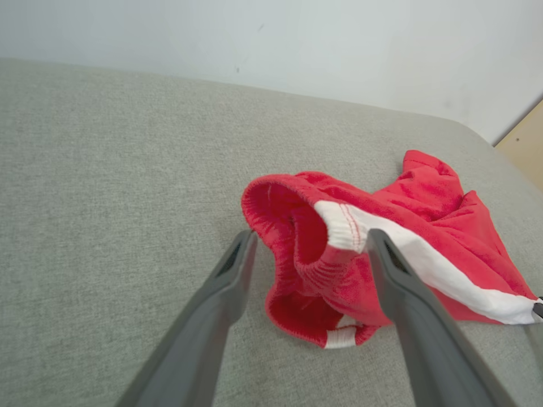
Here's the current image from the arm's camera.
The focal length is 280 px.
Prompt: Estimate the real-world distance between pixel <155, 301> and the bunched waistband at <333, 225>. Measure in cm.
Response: 10.5 centimeters

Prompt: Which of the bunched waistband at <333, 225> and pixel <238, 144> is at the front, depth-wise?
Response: The bunched waistband at <333, 225>

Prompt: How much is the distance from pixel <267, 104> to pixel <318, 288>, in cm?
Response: 27.1 centimeters

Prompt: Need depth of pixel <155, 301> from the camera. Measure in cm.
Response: 15.3 centimeters

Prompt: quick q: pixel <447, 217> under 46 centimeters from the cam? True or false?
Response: True

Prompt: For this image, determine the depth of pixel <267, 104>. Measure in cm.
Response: 33.8 centimeters

